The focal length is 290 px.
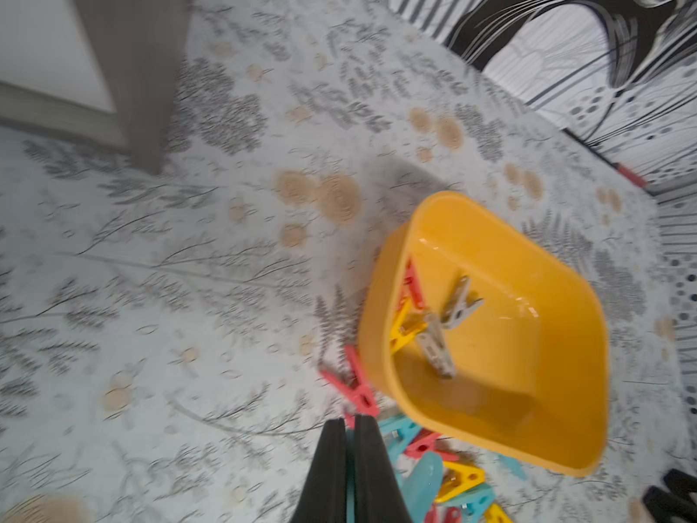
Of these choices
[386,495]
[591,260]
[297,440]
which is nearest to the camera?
[386,495]

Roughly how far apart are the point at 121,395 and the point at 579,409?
38.9 centimetres

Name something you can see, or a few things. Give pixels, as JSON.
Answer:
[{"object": "teal clothespin", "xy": [350, 471]}]

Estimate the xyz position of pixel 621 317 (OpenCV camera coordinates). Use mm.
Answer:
(388, 74, 423)

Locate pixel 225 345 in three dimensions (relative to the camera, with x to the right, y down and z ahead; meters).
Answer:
(-0.083, 0.053, 0.197)

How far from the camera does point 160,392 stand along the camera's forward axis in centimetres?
17.7

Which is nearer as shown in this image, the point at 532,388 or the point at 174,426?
the point at 174,426

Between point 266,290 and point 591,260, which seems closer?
point 266,290

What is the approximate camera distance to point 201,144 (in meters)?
0.213

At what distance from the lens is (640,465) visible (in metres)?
0.376

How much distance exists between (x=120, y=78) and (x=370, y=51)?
0.250m

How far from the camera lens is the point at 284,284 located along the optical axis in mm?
222

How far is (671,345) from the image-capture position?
47.2 centimetres

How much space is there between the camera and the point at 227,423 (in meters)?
0.190

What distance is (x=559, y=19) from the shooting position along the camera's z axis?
349 millimetres

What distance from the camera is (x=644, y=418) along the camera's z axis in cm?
40.0

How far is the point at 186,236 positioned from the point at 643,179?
761 millimetres
